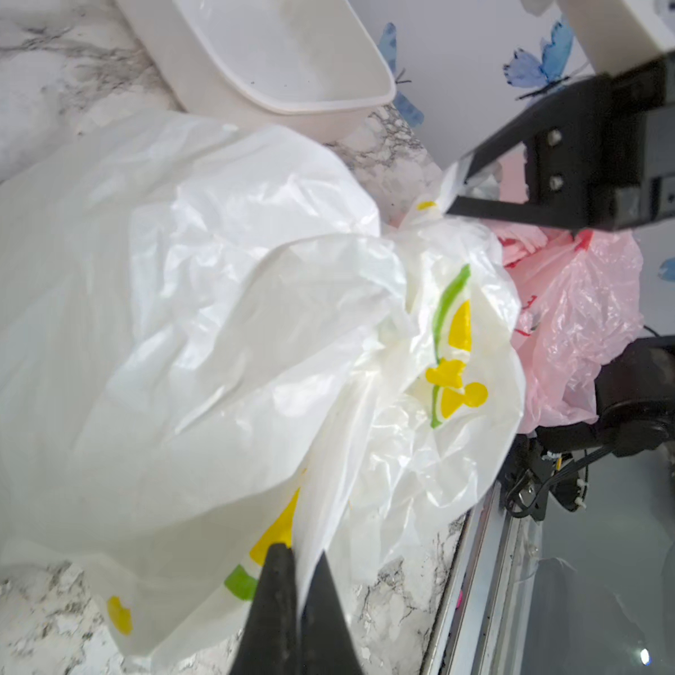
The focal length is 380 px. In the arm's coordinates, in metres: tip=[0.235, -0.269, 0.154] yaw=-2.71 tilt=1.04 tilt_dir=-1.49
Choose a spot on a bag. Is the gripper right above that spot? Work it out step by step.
Bag: at (184, 324)
Going straight down, the gripper lands at: (151, 554)
Offset right in the image ≈ -0.037 m (as if seen from straight overhead; perspective puts the point's pixel right of the landing spot)
Offset up in the image ≈ 0.044 m
Image right, in the arm's axes = (cos(yaw), sin(yaw)) = (cos(-2.71), sin(-2.71)) = (-0.908, -0.418)
Image up, in the arm's axes = (-sin(yaw), cos(yaw)) = (0.418, -0.908)
Move = offset right * image right + offset up * image up = -0.037 * (-0.908, -0.418) + 0.044 * (0.418, -0.908) = (0.052, -0.024) m
Target = tip + move = (0.235, -0.269) + (0.052, -0.024) = (0.287, -0.293) m
Length of the move = sqrt(0.052^2 + (-0.024)^2) = 0.057 m
Lined up (within 0.02 m)? 0.057 >= 0.02, so no
